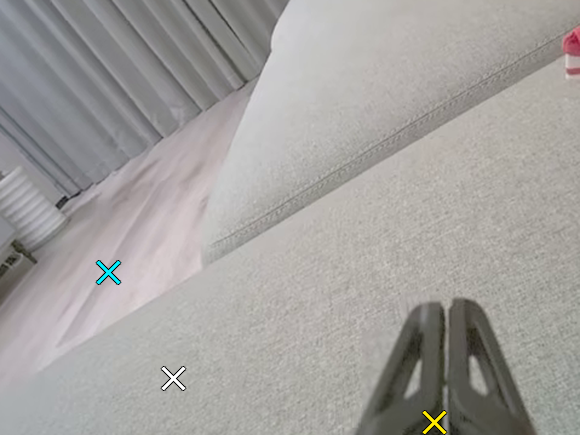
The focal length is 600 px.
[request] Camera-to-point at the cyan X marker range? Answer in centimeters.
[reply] Roughly 229cm.
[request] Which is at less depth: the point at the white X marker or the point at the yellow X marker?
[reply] The point at the yellow X marker is nearer the lens.
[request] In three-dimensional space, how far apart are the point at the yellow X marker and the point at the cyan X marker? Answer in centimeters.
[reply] Around 231cm.
